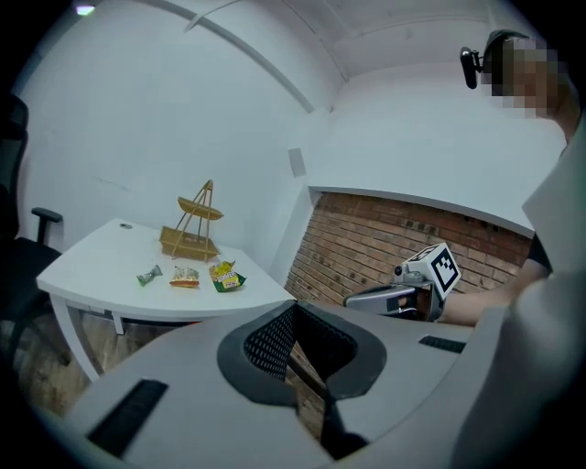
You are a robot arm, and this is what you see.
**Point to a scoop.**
Not in frame

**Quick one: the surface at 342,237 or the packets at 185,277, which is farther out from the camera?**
The surface at 342,237

